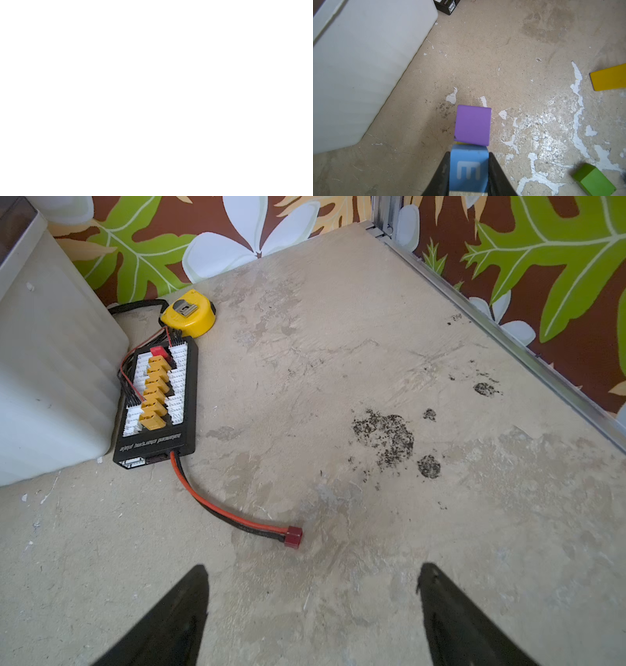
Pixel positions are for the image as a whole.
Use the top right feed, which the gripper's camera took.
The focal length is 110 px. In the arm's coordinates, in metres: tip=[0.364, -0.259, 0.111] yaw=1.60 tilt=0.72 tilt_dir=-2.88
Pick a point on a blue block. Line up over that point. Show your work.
Blue block: at (468, 169)
Where the gripper would land: (467, 160)
Offset right in the image: about 0.002 m
Offset up in the image: about -0.003 m
Image right, in the arm's axes = (cos(yaw), sin(yaw)) = (cos(1.60), sin(1.60)) = (-0.029, 1.000)
Image up, in the arm's axes = (-sin(yaw), cos(yaw)) = (-1.000, -0.029)
Move = offset right * image right + offset up * image up = 0.002 * (-0.029, 1.000) + (-0.003) * (-1.000, -0.029) = (0.003, 0.002) m
Goal = tip + move = (0.364, -0.259) + (0.003, 0.002) = (0.367, -0.257) m
Length of the move = sqrt(0.003^2 + 0.002^2) = 0.004 m
Lined up before moving (within 0.02 m)? 0.004 < 0.02, so yes
